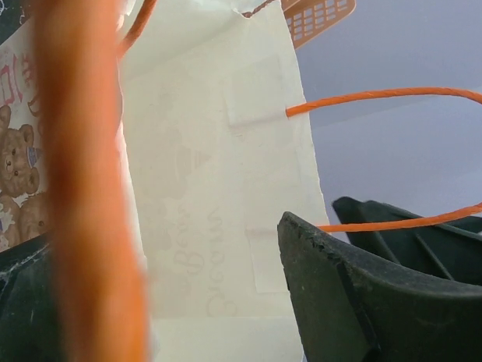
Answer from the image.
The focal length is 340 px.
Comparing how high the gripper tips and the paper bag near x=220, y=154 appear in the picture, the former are lower.
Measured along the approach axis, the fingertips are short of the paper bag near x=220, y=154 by 3.2 inches.
